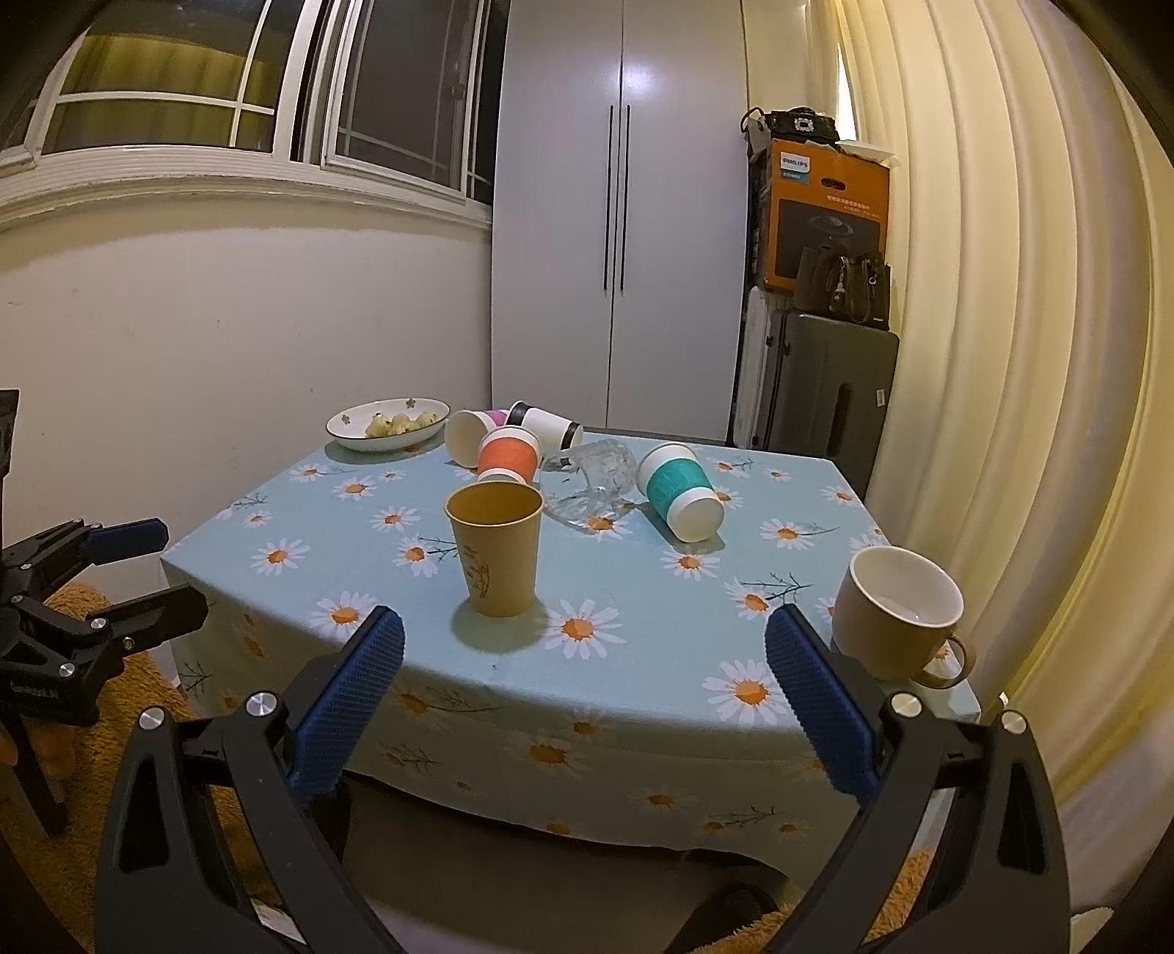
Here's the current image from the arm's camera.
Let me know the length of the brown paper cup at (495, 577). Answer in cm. The longest side of the brown paper cup at (495, 577) is approximately 10.3cm.
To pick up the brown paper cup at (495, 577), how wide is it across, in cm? For the brown paper cup at (495, 577), the width is 5.5cm.
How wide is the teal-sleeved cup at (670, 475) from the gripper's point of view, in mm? The estimated width of the teal-sleeved cup at (670, 475) is 61mm.
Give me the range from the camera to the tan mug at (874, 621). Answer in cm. The depth of the tan mug at (874, 621) is 24.2cm.
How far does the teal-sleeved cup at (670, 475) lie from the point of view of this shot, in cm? Looking through the camera, the teal-sleeved cup at (670, 475) is about 44.3cm away.
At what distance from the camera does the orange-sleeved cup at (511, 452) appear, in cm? In camera coordinates, the orange-sleeved cup at (511, 452) has a depth of 47.5cm.
